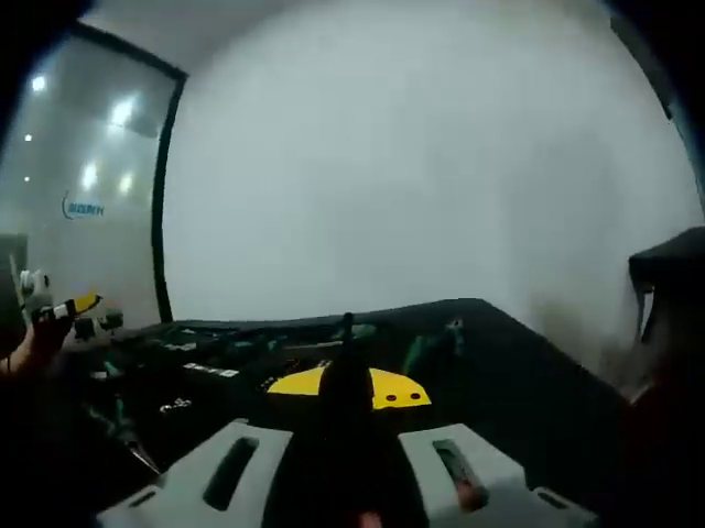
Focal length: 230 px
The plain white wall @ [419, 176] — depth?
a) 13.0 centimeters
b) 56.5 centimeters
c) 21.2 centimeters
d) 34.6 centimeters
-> b
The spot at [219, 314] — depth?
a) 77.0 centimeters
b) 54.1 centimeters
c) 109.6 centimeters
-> a
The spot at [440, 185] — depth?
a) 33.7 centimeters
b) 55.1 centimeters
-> b
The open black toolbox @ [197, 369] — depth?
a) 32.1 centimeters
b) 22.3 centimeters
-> b
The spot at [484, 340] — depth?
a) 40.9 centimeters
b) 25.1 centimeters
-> b
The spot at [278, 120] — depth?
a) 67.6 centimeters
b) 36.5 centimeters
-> a
